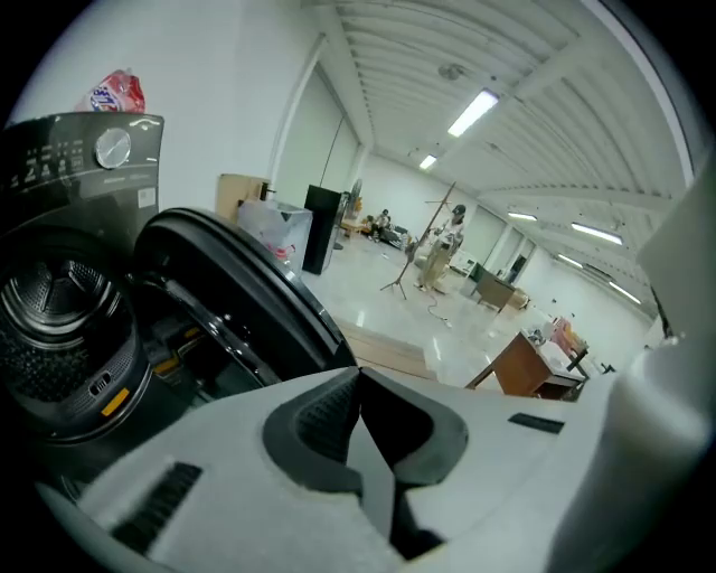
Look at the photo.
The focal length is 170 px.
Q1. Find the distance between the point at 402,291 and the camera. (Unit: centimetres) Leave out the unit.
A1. 252.2

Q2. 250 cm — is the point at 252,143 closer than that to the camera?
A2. Yes

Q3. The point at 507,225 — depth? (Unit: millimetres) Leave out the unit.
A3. 4577

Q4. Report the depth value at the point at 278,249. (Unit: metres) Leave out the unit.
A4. 1.088

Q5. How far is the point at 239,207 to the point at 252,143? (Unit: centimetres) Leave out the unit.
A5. 56.4

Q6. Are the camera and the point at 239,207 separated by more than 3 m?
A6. No

